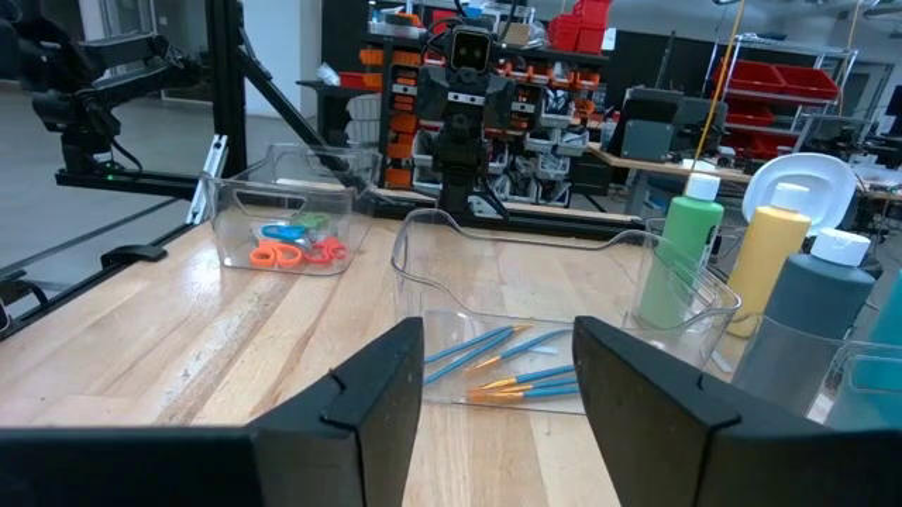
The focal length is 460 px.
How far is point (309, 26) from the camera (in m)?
4.745
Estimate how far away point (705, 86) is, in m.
4.500
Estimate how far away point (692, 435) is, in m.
0.061
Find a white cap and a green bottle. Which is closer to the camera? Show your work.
White cap: at (840, 247), depth: about 29.7 cm
Green bottle: at (694, 213), depth: about 44.3 cm
Comparison: 29.7 < 44.3
Closer: white cap
